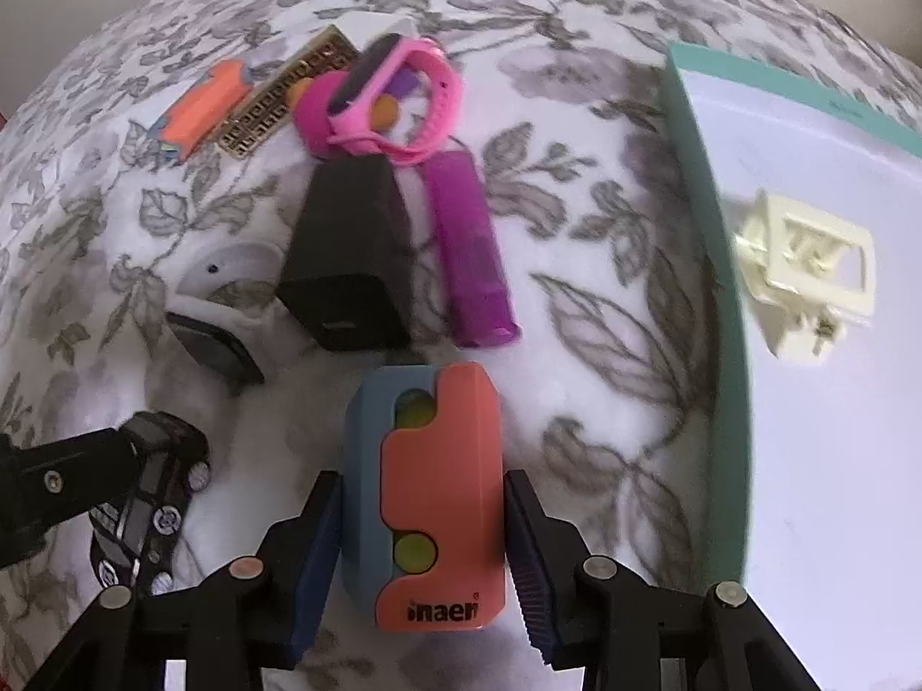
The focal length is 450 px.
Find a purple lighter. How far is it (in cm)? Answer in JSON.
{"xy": [472, 268], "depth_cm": 14.2}
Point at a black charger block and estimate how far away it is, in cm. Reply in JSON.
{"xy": [345, 281], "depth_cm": 11.3}
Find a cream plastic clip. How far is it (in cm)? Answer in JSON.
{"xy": [791, 244], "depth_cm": 10.5}
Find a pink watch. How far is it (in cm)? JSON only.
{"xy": [394, 52], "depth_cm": 13.7}
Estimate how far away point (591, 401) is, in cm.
12.8
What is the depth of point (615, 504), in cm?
11.7
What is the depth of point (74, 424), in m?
0.162
